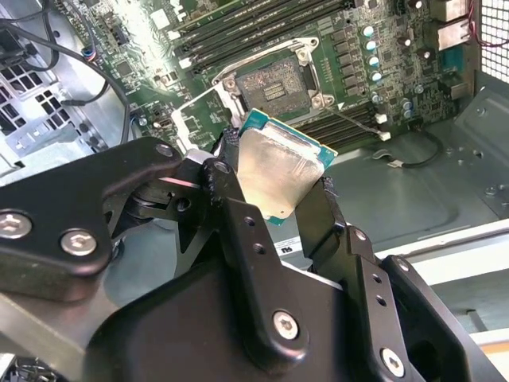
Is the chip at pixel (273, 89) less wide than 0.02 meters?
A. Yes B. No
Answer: B. No
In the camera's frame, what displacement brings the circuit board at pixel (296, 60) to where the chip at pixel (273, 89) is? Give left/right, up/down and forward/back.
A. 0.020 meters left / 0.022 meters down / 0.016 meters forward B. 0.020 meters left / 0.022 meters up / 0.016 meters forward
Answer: A. 0.020 meters left / 0.022 meters down / 0.016 meters forward
